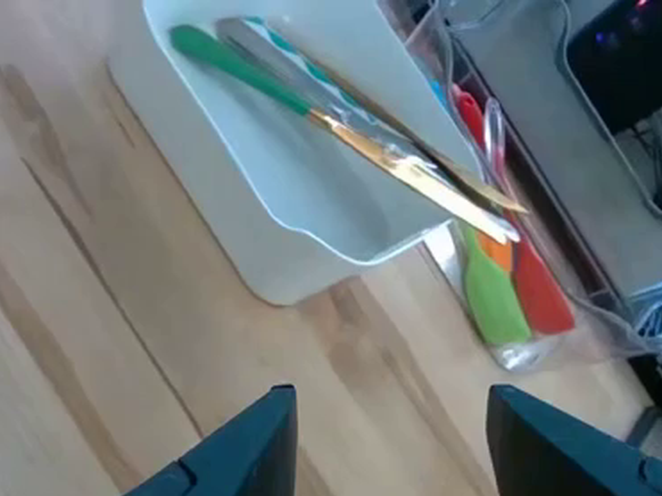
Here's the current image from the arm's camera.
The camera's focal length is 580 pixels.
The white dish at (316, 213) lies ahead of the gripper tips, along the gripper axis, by two hundred sixty-eight millimetres.
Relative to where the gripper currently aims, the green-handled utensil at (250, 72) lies sixty-nine millimetres left and seventy millimetres up.
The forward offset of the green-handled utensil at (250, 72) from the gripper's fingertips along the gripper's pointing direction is two hundred seventy-two millimetres.
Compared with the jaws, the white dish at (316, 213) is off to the left.
